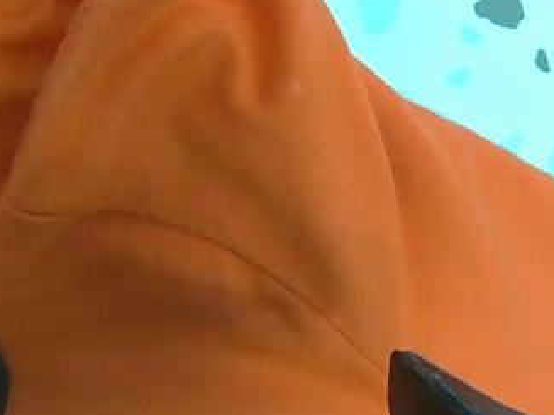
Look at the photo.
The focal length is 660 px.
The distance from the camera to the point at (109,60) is 0.125 m.
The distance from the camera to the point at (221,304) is 0.154 m.
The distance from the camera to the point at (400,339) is 0.182 m.
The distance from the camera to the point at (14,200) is 0.124 m.
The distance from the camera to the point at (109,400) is 0.145 m.
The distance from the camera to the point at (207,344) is 0.154 m.
